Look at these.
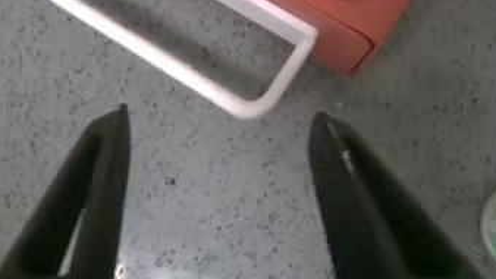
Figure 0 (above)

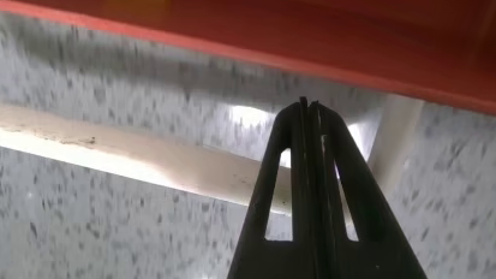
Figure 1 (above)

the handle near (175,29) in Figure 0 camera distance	0.292 m.
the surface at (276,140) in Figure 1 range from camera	0.111 m.
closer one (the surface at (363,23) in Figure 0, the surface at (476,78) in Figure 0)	The surface at (363,23) in Figure 0.
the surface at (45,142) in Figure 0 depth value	0.290 m.
